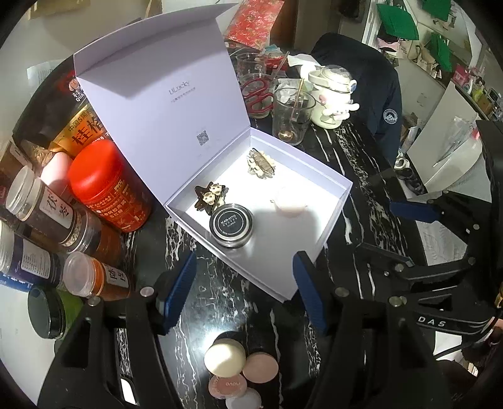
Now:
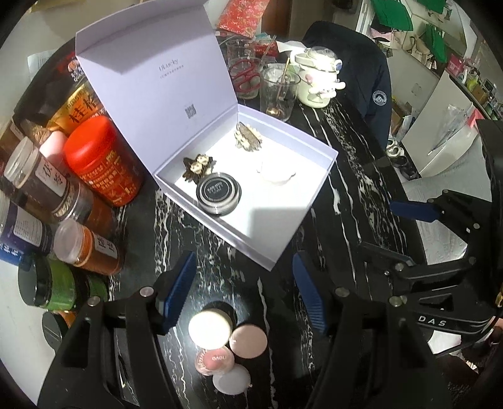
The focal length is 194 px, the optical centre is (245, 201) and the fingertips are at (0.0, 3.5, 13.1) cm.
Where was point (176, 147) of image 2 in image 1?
[187, 177]
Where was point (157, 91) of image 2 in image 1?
[167, 117]
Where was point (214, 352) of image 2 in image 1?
[228, 379]
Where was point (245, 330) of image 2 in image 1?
[257, 358]
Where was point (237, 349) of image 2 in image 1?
[249, 374]
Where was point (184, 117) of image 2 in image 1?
[195, 144]
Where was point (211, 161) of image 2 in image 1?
[224, 190]
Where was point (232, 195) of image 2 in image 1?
[246, 229]
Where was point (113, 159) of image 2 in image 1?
[122, 188]
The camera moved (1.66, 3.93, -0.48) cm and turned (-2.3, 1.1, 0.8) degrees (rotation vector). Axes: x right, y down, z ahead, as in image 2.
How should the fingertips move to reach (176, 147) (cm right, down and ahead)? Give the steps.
Match in image 1: (187, 177)
Lens distortion: too large to triangulate
Depth by eye ≈ 29.6 cm
Right of the camera ≈ -11.4 cm
Down from the camera ≈ -8.9 cm
Offset = (right, down, depth) − fingertips = (-11.4, -8.9, 29.6) − (0.0, 3.5, 13.1) = (-11.4, -12.4, 16.5) cm
Between the fingers? no
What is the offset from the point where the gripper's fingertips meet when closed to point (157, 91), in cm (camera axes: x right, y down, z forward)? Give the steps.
Match in image 1: (167, 117)
Lens distortion: too large to triangulate
Depth by eye ≈ 22.8 cm
Right of the camera ≈ -12.8 cm
Down from the camera ≈ -16.0 cm
Offset = (right, down, depth) − fingertips = (-12.8, -16.0, 22.8) − (0.0, 3.5, 13.1) = (-12.8, -19.5, 9.7) cm
Between the fingers? no
